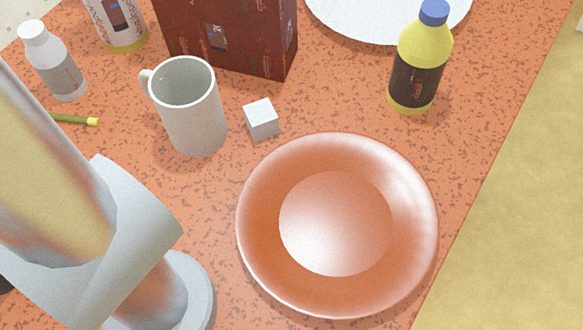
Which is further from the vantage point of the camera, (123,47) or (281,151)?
(123,47)

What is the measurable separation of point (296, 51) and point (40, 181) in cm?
48.2

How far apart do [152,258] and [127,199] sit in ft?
0.15

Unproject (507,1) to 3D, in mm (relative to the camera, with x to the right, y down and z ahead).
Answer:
(315, -239, 711)

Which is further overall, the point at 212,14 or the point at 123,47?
the point at 123,47

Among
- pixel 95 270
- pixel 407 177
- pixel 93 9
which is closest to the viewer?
pixel 95 270

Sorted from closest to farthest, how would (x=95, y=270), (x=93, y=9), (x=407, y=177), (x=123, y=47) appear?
1. (x=95, y=270)
2. (x=407, y=177)
3. (x=93, y=9)
4. (x=123, y=47)

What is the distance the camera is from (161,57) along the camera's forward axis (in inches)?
26.63

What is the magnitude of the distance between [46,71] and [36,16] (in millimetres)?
575

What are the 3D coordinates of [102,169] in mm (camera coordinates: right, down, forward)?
(-122, 3, 315)

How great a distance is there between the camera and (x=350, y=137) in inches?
22.87

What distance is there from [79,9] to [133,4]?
14.6cm

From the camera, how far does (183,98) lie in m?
0.60

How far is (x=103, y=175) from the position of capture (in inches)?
12.33

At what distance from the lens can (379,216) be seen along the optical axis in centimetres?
54.5

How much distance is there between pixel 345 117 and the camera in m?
0.62

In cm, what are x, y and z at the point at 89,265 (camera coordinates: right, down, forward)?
(-12.2, 6.0, 29.4)

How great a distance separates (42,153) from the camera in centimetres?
23.2

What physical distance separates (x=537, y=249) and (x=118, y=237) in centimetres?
131.0

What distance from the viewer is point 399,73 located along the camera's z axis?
0.57m

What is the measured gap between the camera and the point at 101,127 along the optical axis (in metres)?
0.62

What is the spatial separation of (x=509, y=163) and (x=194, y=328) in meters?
1.27

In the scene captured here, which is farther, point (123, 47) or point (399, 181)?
point (123, 47)
